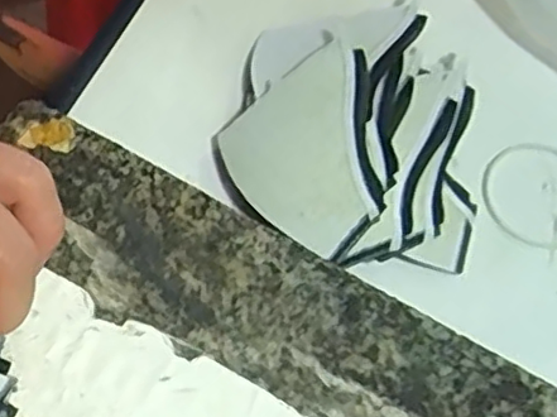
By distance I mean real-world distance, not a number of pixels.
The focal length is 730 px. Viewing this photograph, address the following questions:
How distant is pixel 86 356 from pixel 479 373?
0.135m

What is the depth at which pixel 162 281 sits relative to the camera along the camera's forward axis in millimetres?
256

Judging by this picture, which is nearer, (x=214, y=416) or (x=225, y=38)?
(x=214, y=416)

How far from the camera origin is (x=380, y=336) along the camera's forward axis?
267 millimetres

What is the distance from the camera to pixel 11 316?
0.700 feet

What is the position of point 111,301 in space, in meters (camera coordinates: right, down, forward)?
(-0.058, 0.032, 0.249)

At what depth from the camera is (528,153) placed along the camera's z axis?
0.351 meters

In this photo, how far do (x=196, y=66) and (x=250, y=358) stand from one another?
142 millimetres

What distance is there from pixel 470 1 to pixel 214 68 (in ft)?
0.422

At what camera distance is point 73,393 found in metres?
0.233

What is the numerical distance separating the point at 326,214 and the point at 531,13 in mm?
145

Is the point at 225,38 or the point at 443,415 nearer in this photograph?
the point at 443,415

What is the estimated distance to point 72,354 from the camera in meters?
0.238

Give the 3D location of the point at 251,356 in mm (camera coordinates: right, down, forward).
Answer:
(-10, 51, 253)

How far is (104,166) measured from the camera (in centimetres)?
27.0

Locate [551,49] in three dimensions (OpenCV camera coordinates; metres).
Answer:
(0.118, -0.070, 0.369)

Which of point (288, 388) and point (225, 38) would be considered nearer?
point (288, 388)

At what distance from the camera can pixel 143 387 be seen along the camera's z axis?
0.787ft

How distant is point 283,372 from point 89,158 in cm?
10.6

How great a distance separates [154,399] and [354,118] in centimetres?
14.2

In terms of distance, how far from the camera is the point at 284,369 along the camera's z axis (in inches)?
9.99
